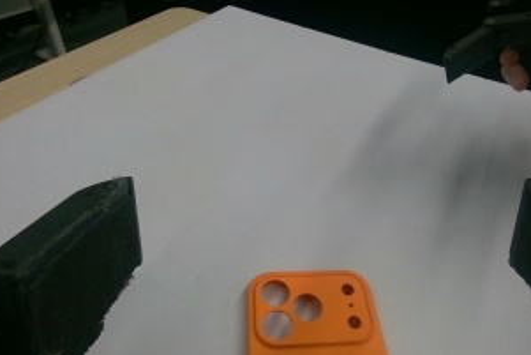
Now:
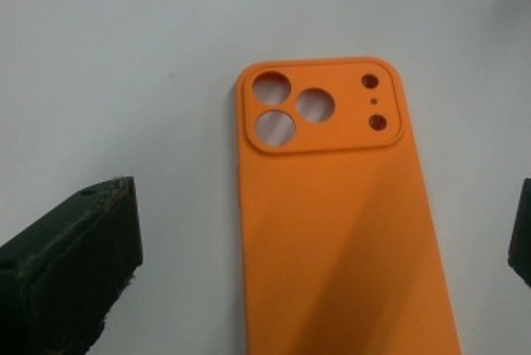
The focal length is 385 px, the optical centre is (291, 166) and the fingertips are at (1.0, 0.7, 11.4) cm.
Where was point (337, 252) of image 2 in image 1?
out of view
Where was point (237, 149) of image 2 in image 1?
[247, 341]
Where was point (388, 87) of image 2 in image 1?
[361, 294]
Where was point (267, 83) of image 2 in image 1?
[271, 289]
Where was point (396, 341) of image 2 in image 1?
out of view
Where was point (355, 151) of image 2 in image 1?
[338, 345]
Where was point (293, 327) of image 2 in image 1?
out of view
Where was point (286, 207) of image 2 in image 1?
out of view
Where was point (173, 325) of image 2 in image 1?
out of view
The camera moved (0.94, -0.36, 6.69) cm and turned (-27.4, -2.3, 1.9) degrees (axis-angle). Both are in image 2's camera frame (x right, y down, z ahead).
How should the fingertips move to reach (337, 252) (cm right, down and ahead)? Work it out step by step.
In image 1: out of view, so can't triangulate
Estimated depth ~ 14.3 cm
Right of the camera = (x - centre x) * depth / focal length = (337 - 291) * 14.3 / 385 = 1.7 cm
Down from the camera = (y - centre y) * depth / focal length = (252 - 166) * 14.3 / 385 = 3.2 cm
From the fingertips = (right, down, depth) - fingertips = (1.7, 3.2, 14.3) - (1.0, 0.7, 11.4) = (0.7, 2.5, 2.9) cm
Between the fingers? no
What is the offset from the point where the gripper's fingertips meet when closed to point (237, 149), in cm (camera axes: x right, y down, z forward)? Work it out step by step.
In image 1: (247, 341)
Lens distortion: small
Without the rotation = (247, 341) rotated by (27.4, 2.3, -1.9) degrees = (268, 147)
Parallax in x = 268 - 237 = 31 px
Pixels from centre = 268 - 291 = -23 px
Depth = (focal length * move right - pixels from centre * move ahead) / parallax = (385 * 0.94 - (-23) * 6.69) / 31 = (361.9 - (-153.87)) / 31 = 515.77 / 31 = 16.6 cm
Right of the camera = (x - centre x) * depth / focal length = (237 - 291) * 16.6 / 385 = -2.3 cm
Down from the camera = (y - centre y) * depth / focal length = (149 - 166) * 16.6 / 385 = -0.7 cm
From the fingertips = (right, down, depth) - fingertips = (-2.3, -0.7, 16.6) - (1.0, 0.7, 11.4) = (-3.3, -1.4, 5.2) cm
Between the fingers? no
